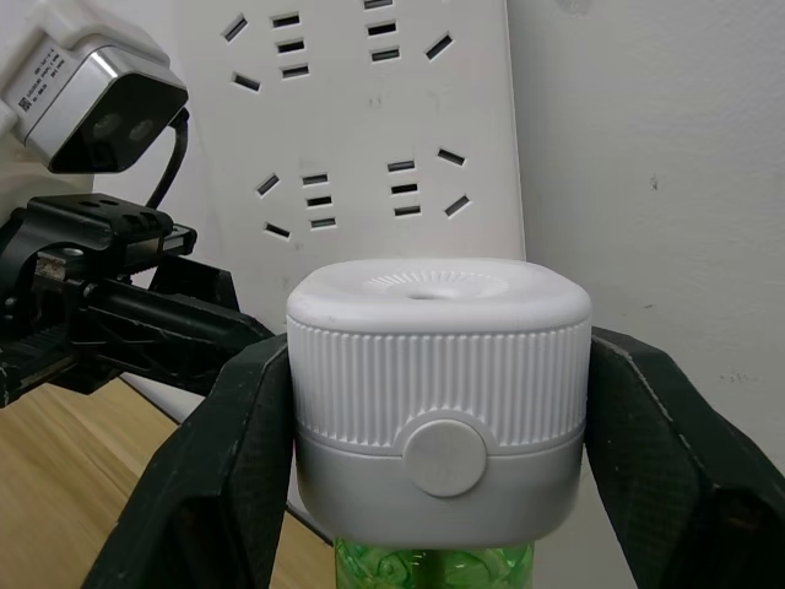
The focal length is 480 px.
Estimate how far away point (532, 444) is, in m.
0.08
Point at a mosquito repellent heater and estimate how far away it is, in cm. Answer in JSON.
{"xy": [434, 369], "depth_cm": 7.3}
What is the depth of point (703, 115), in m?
0.14
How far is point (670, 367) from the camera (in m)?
0.07
